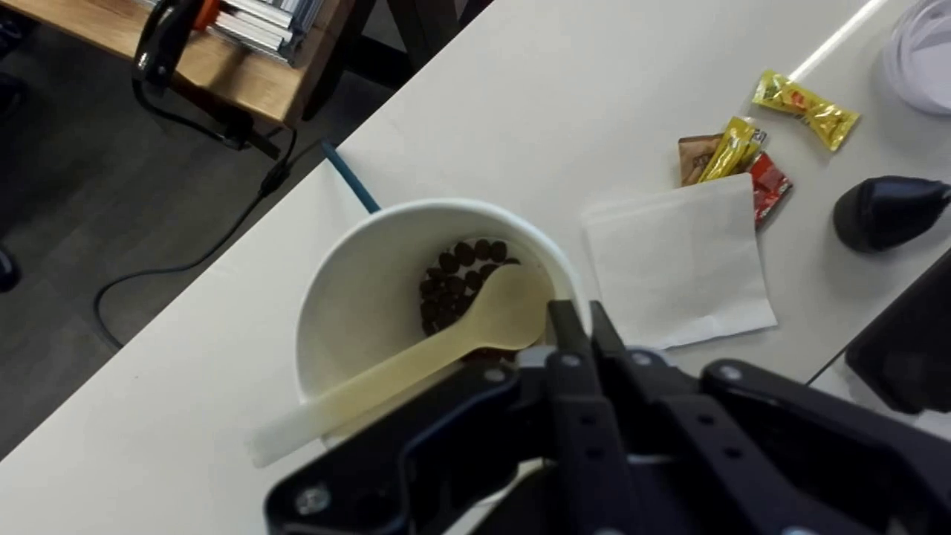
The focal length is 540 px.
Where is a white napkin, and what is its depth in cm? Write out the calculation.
Pixel: (680, 272)
Endpoints: (597, 284), (758, 250)
Apparent size = √((758 − 597)² + (284 − 250)²) = 165 px
True size ≈ 12.3 cm
Depth = focal length × true size ÷ apparent size = 540 × 12.3 ÷ 165 = 40.3 cm
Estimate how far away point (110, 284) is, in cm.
134.5
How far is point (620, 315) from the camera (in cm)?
42.2
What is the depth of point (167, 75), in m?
0.476
